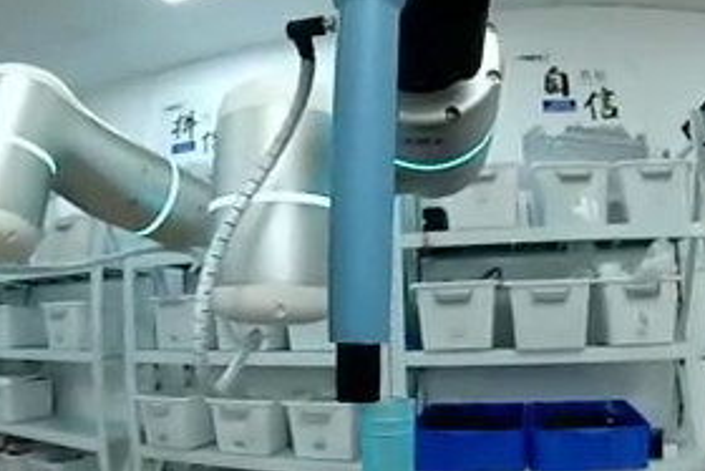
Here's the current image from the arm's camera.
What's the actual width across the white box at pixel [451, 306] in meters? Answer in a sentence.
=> It's about 0.25 m across.
